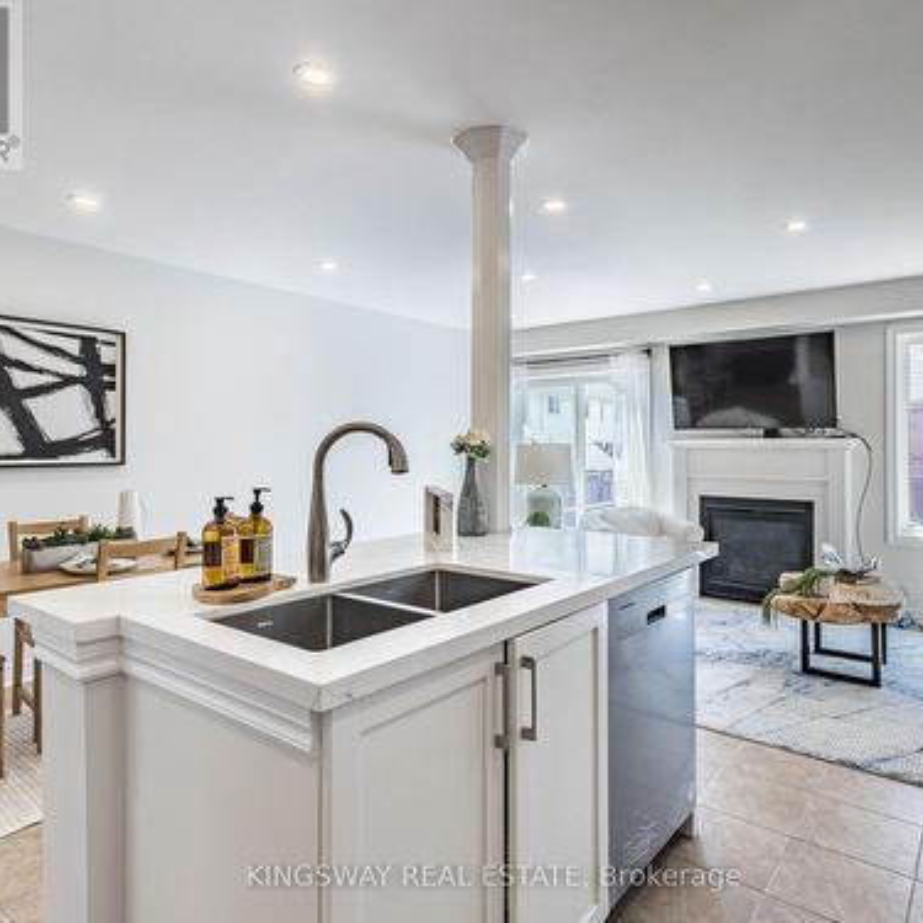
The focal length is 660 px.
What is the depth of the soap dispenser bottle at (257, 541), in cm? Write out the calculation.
Edge pixels: (256, 487), (256, 582)
True size ≈ 22.1 cm
Size in pixels = 582 - 487 = 95 px
Depth = focal length · true size / size in pixels = 660 · 22.1 / 95 = 153.5 cm
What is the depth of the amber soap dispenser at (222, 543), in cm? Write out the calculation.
Edge pixels: (220, 496), (220, 589)
True size ≈ 20.8 cm
Size in pixels = 589 - 496 = 93 px
Depth = focal length · true size / size in pixels = 660 · 20.8 / 93 = 147.6 cm
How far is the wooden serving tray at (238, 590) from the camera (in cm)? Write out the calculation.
Edge pixels: (192, 595), (296, 582)
True size ≈ 22.9 cm
Size in pixels = √((296 - 192)² + (595 - 582)²) = 105 px
Depth = focal length · true size / size in pixels = 660 · 22.9 / 105 = 143.9 cm
